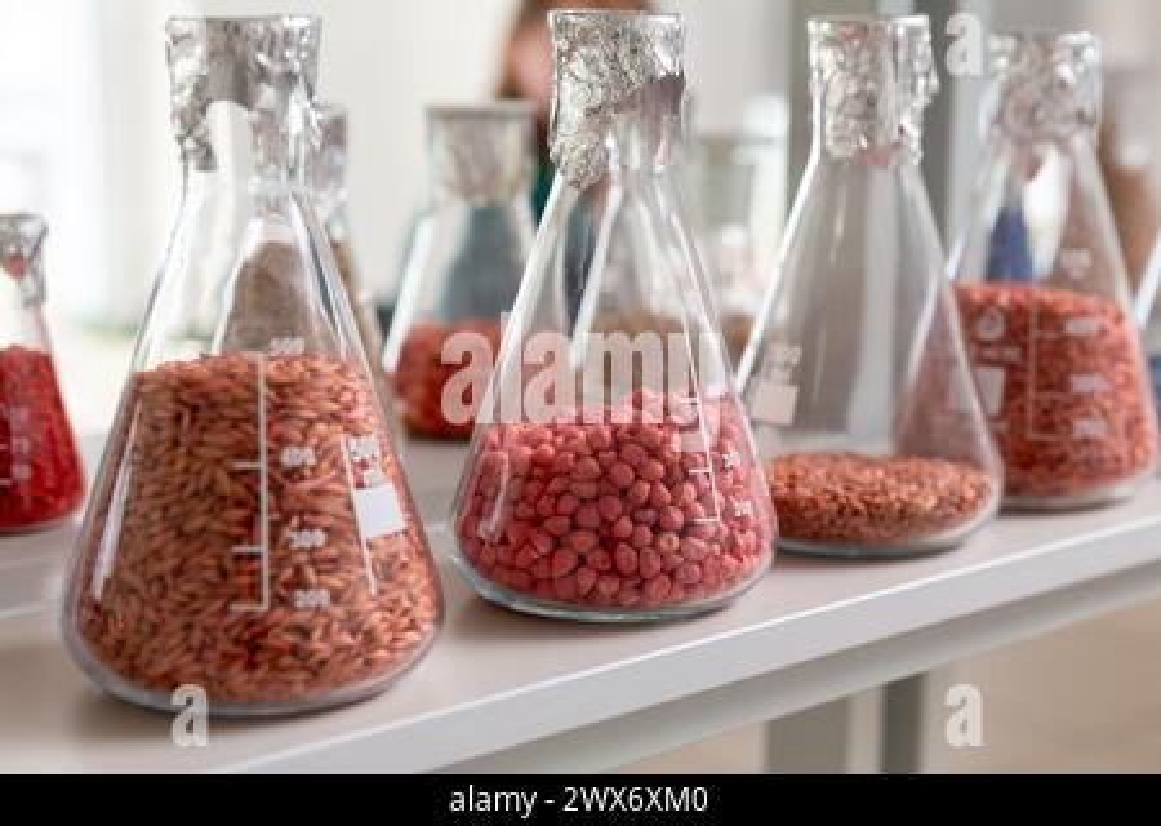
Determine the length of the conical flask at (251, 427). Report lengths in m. That's around 0.187 metres.
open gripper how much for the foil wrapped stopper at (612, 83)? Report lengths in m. Around 0.043 metres across.
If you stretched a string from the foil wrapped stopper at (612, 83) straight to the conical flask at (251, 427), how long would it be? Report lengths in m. My estimate is 0.155 metres.
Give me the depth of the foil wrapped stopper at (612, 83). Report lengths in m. Maybe 0.706 metres.
